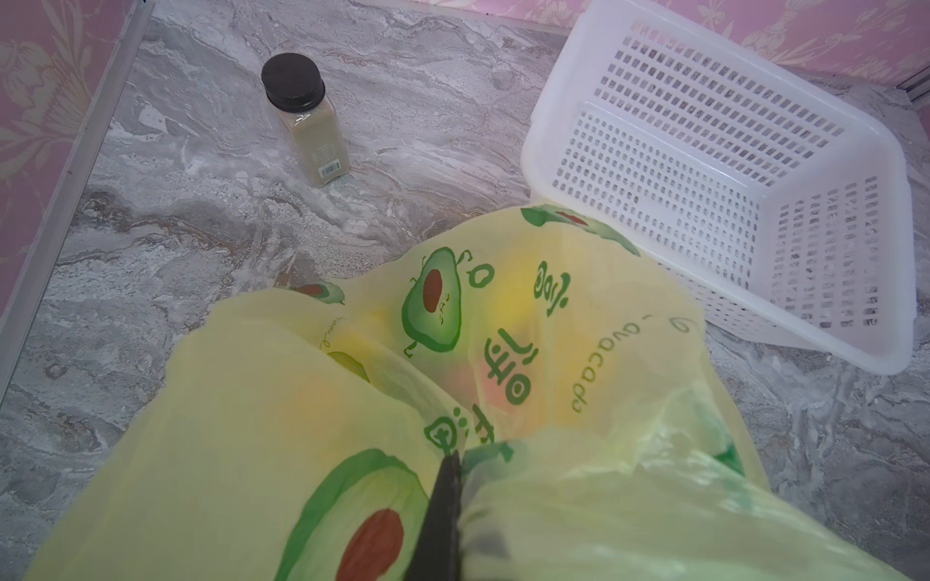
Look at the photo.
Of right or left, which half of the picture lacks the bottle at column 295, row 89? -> right
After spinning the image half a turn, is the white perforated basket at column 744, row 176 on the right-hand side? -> no
